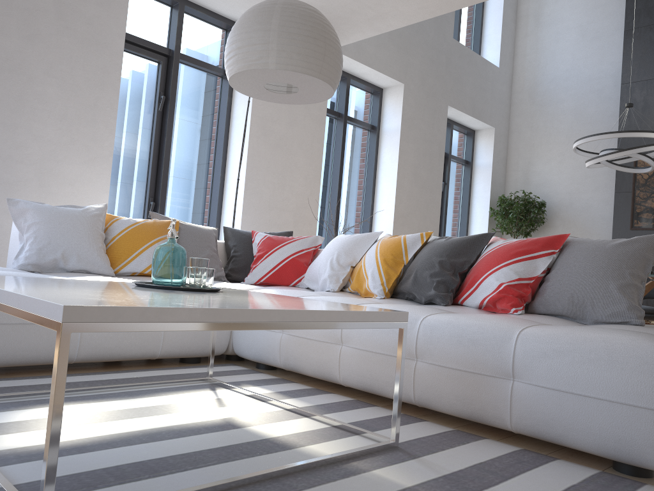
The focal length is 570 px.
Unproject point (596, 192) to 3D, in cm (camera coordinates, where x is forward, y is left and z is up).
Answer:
(802, -381, 75)

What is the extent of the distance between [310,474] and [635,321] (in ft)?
5.11

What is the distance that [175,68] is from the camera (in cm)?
526

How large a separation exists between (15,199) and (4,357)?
1.21 meters

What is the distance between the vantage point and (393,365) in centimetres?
232

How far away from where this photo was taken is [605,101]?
804 cm

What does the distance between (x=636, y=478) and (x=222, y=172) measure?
462 centimetres

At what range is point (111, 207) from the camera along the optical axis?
16.4 feet

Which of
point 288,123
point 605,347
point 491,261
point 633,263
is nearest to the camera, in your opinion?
point 605,347

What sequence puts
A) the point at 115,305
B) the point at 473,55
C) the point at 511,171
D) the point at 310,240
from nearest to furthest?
the point at 115,305
the point at 310,240
the point at 473,55
the point at 511,171

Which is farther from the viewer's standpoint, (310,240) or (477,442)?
(310,240)

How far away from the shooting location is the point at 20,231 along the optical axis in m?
3.16

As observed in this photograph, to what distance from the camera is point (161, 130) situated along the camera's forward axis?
5283 mm

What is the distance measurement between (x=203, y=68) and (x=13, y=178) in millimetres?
2241

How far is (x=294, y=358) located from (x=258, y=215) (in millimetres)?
2964

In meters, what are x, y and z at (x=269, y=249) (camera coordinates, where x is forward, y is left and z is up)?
(3.91, 0.40, -0.02)

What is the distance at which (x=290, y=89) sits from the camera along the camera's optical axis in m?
3.17

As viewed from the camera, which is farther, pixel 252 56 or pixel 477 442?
pixel 252 56

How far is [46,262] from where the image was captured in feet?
9.98

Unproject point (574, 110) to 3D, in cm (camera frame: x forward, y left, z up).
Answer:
(835, -365, 198)

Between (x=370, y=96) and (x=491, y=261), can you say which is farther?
(x=370, y=96)

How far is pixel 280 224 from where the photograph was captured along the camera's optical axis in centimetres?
575

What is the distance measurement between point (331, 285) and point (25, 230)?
1738mm
